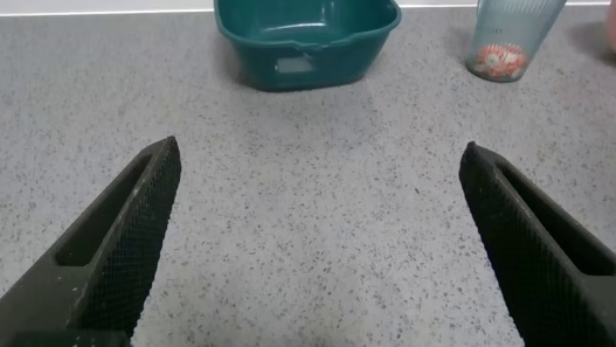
the tub @ (305, 23) depth from viewpoint	554mm
real distance the cup @ (516, 23) to the tub @ (305, 23)	273mm
deeper object, the cup @ (516, 23) vs the point at (582, 19)	the point at (582, 19)
